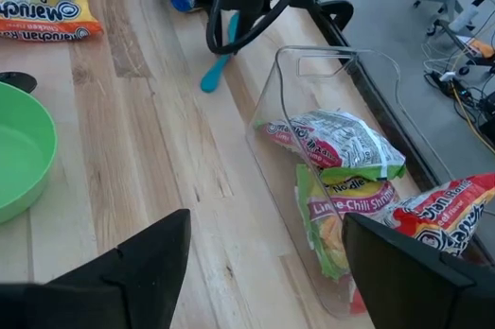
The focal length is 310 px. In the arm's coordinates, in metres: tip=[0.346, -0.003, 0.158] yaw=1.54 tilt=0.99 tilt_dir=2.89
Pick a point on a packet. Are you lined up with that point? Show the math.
Packet: at (32, 20)
Going straight down, the gripper lands at: (182, 309)
Gap right in the image ≈ -0.188 m
Gap up in the image ≈ 0.255 m
Image right, in the arm's axes = (cos(yaw), sin(yaw)) = (cos(1.54), sin(1.54)) = (0.031, 1.000)
Image up, in the arm's axes = (-sin(yaw), cos(yaw)) = (-1.000, 0.031)
Move = gap right * image right + gap up * image up = -0.188 * (0.031, 1.000) + 0.255 * (-1.000, 0.031) = (-0.261, -0.180) m
Target = tip + move = (0.346, -0.003) + (-0.261, -0.180) = (0.085, -0.183) m
Length of the move = sqrt((-0.261)^2 + (-0.180)^2) = 0.317 m
Lined up (within 0.02 m)? 0.317 >= 0.02, so no
